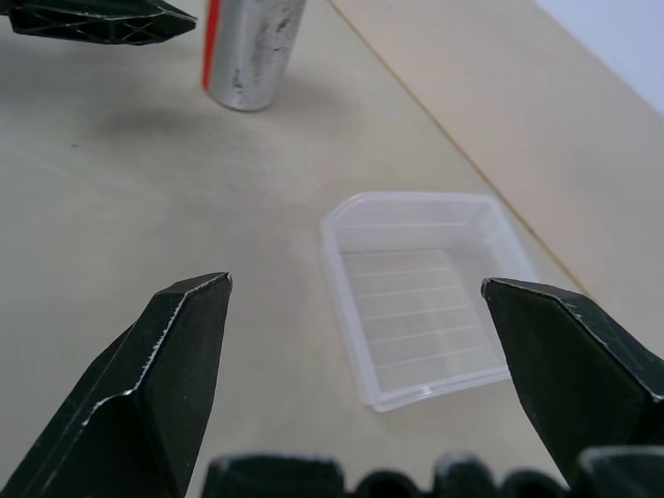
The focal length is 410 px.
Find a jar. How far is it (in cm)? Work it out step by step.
Pixel: (252, 47)
Opposite edges: (204, 52), (289, 56)
Span in pixels = √((289 − 204)² + (56 − 52)²) = 85 px
Physical span ≈ 5.1 cm
Depth = focal length × physical span ÷ span in pixels = 410 × 5.1 ÷ 85 = 24.6 cm
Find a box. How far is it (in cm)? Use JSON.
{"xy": [420, 296], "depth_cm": 23.7}
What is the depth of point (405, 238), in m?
0.244
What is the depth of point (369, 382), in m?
0.184
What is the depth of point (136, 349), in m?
0.063
